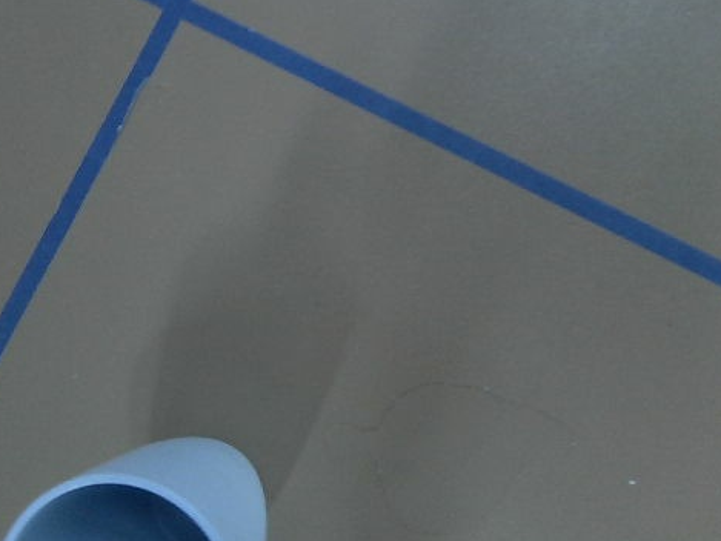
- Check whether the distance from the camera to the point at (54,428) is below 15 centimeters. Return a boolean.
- False
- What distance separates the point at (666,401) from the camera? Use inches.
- Approx. 12.4 inches.
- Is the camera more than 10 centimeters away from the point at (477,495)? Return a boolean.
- True
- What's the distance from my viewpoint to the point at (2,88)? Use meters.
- Approx. 0.327 meters.
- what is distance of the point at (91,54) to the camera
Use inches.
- Approx. 12.8 inches.
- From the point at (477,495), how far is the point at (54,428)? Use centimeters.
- Approx. 19.4 centimeters.
